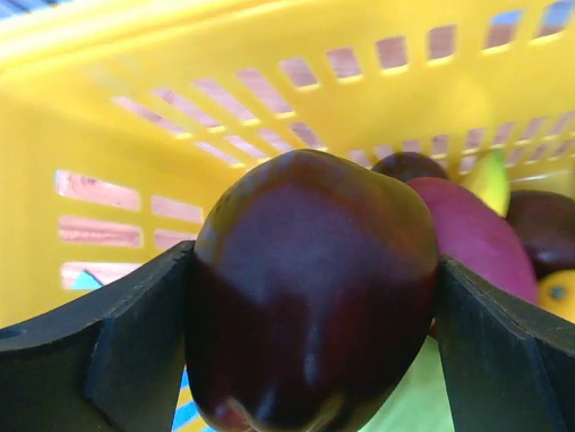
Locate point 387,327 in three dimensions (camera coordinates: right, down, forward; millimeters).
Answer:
(26, 29, 114)

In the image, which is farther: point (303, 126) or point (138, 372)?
point (303, 126)

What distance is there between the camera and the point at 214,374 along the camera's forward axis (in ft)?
0.375

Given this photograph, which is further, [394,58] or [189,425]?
[189,425]

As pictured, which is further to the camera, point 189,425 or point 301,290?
point 189,425

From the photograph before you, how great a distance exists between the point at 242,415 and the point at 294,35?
0.101 m

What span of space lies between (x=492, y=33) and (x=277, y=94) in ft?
0.242

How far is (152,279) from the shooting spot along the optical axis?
11.1cm

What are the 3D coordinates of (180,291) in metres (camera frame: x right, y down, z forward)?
(-0.029, 0.021, 0.124)

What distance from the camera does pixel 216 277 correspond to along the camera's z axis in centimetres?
11.8

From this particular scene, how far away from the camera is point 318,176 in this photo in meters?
0.121

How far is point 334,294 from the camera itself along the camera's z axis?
106 mm

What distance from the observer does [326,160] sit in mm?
128

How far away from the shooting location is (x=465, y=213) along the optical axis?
7.57 inches

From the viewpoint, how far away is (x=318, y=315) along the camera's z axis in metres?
0.104

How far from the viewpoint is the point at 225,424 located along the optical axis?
11.7 centimetres

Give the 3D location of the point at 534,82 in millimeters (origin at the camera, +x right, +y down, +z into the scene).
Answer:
(97, -52, 164)

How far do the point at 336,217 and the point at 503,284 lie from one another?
0.370 feet

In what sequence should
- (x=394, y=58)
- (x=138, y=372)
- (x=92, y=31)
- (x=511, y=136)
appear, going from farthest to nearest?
(x=511, y=136)
(x=394, y=58)
(x=92, y=31)
(x=138, y=372)

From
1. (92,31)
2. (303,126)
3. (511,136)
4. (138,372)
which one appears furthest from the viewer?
(511,136)

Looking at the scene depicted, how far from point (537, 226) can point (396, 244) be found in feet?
0.516

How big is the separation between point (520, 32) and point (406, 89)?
0.044 metres
